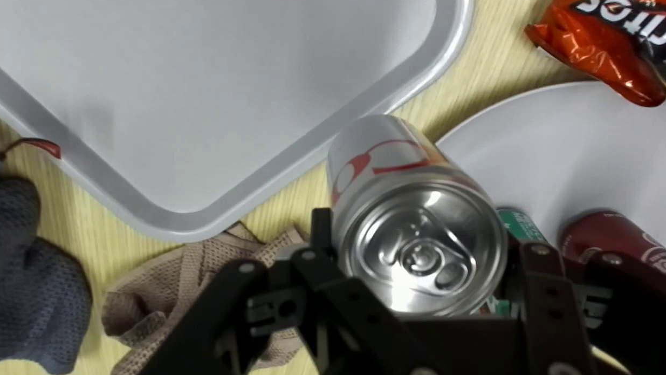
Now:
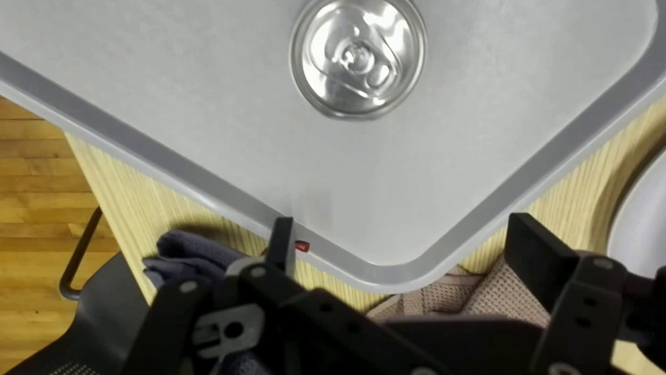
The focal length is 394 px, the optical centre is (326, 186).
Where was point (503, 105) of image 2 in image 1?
[296, 58]
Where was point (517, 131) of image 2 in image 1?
[308, 90]
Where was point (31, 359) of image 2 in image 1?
out of view
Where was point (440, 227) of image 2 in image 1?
[228, 179]
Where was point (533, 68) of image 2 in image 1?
[325, 26]
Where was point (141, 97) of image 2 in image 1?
out of view
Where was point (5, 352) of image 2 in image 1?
out of view
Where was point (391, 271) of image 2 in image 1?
[174, 217]
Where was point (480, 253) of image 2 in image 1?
[270, 221]
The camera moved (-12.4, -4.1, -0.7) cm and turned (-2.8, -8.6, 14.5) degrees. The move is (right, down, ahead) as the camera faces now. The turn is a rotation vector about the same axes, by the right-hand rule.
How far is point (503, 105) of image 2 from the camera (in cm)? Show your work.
Match in image 1: (296, 58)
Lens distortion: small
Corrected for the turn = (296, 58) rotated by (2.8, 8.6, -14.5) degrees = (321, 42)
Disparity in x = 321 - 503 = -182 px
Pixels from centre = 321 - 326 = -5 px
Depth = (focal length × move right - pixels from centre × move ahead) / disparity = (394 × (-12.4) - (-5) × (-0.7)) / (-182) = (-4885.6 - 3.5) / (-182) = -4889.1 / (-182) = 26.9 cm
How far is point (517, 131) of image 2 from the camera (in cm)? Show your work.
Match in image 1: (308, 90)
Lens distortion: small
Corrected for the turn = (308, 90) rotated by (2.8, 8.6, -14.5) degrees = (341, 70)
Disparity in x = 341 - 517 = -176 px
Pixels from centre = 341 - 326 = 15 px
Depth = (focal length × move right - pixels from centre × move ahead) / disparity = (394 × (-12.4) - 15 × (-0.7)) / (-176) = (-4885.6 - (-10.5)) / (-176) = -4875.1 / (-176) = 27.7 cm
